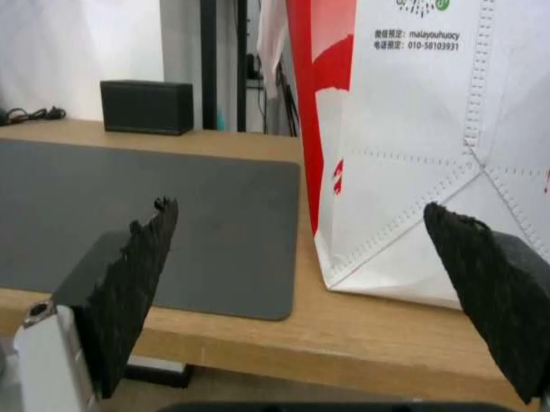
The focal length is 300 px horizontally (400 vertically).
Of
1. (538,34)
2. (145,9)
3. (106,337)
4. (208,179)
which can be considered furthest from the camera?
(145,9)

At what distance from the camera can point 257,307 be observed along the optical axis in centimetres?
26.9

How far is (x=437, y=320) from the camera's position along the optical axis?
0.861 ft

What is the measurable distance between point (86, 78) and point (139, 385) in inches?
35.71

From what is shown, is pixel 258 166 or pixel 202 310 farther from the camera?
pixel 258 166

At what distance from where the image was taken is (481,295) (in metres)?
0.097

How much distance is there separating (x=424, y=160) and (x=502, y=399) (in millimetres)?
147

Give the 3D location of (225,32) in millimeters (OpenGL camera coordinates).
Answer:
(-215, 566, -1279)

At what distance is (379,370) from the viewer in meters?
0.230

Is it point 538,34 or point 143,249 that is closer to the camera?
point 143,249

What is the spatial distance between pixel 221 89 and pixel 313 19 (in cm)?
109.3

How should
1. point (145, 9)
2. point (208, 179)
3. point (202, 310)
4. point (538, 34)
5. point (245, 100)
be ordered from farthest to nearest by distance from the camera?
1. point (245, 100)
2. point (145, 9)
3. point (208, 179)
4. point (202, 310)
5. point (538, 34)

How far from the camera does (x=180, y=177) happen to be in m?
0.529

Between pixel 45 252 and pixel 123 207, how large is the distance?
0.364 feet

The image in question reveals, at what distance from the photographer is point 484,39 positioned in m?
0.202

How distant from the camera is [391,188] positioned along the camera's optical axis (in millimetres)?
240

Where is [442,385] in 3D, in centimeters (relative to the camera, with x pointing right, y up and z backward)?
(13.1, -10.5, -22.5)

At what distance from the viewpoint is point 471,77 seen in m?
0.208

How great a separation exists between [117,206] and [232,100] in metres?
1.080

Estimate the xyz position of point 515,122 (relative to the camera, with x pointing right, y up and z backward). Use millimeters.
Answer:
(171, 45, -207)

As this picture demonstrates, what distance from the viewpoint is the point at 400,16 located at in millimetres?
215

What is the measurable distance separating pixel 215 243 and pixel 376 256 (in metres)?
0.190

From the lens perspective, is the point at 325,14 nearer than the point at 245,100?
Yes
